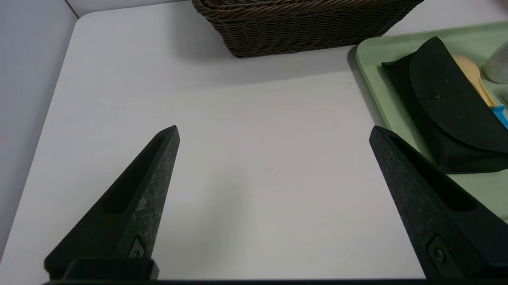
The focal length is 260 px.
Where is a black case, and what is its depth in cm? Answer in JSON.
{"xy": [444, 103], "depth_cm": 27.8}
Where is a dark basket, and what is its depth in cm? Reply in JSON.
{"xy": [301, 27], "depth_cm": 31.6}
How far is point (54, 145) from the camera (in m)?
0.318
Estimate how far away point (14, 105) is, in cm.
30.7
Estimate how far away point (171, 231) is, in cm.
26.2
